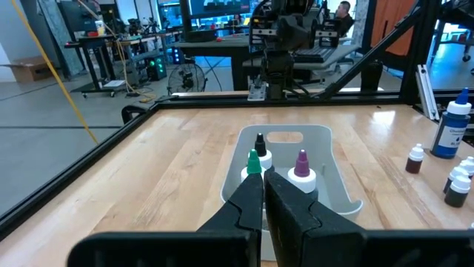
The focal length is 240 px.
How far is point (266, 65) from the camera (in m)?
0.670
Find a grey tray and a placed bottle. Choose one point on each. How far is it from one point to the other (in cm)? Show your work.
Grey tray: at (316, 143), depth: about 38.2 cm
Placed bottle: at (415, 156), depth: about 38.0 cm
Offset in the image plane: about 16.1 cm
Depth offset = 38.2 - 38.0 = 0.2 cm
Distance = sqrt(offset in the image plane^2 + depth offset^2) = sqrt(16.1^2 + 0.2^2) = 16.1 cm
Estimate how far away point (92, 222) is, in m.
0.333
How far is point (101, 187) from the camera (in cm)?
40.7
